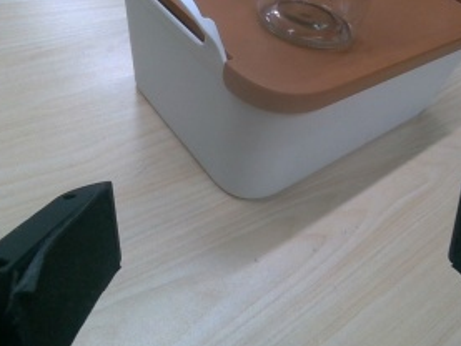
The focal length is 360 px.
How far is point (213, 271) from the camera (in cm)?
20.6
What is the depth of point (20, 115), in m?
0.25
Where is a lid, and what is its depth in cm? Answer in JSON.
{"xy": [428, 19], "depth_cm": 26.7}
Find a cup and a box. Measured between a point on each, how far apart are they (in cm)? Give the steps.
Cup: pixel (313, 2), depth ≈ 19.7 cm
Box: pixel (270, 105), depth ≈ 16.5 cm
Difference across the image ≈ 6.8 cm
Depth difference = 19.7 - 16.5 = 3.2 cm
Total distance = √(difference across the image² + depth difference²) = √(6.8² + 3.2²) = 7.5 cm
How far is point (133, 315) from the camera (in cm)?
18.3
